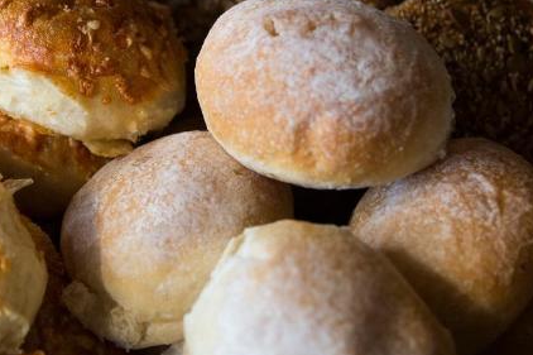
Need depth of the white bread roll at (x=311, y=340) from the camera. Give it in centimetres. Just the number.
44.0
